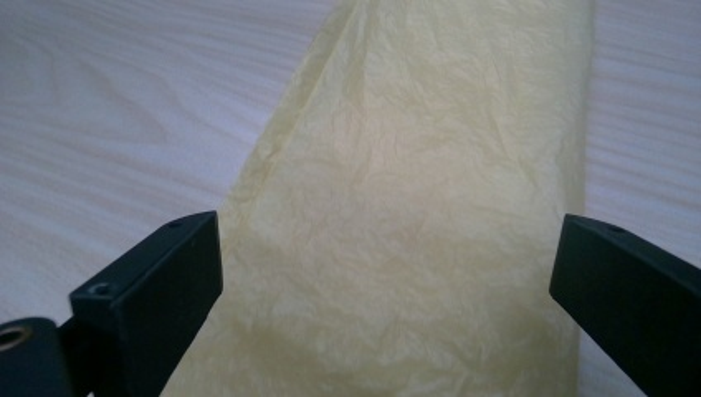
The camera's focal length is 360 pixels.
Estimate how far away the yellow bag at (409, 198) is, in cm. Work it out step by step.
Actual size ≈ 13.2 cm
Edge pixels: (227, 198), (584, 198)
Apparent size = 584 - 227 = 357 px
Depth = focal length * actual size / apparent size = 360 * 13.2 / 357 = 13.3 cm
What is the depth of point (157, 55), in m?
0.173
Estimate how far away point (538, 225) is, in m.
0.127
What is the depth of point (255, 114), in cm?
15.3
